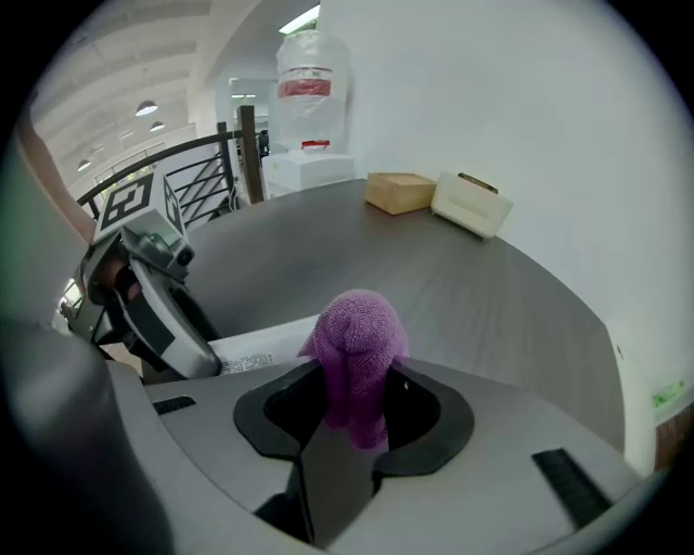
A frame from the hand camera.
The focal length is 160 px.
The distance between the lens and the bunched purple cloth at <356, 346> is 0.080 meters.
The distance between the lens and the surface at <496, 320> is 0.202 meters.
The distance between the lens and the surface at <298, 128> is 0.436 meters.
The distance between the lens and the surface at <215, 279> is 0.210 meters.
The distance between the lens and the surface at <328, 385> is 0.086 meters.
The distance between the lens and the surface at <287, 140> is 0.475 meters.
